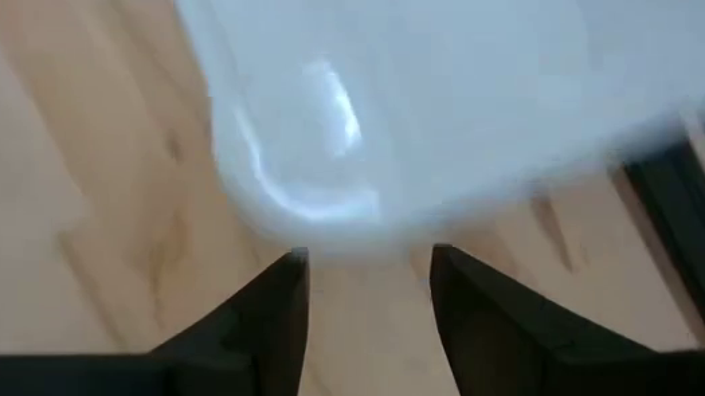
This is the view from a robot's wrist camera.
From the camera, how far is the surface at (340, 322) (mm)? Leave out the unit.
202
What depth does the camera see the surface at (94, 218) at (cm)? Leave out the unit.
18.9
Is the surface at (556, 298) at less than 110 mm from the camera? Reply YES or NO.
NO
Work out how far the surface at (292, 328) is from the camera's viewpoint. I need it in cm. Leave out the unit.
8.0
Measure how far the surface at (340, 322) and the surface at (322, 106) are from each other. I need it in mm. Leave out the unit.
102
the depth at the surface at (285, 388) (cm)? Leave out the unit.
7.6
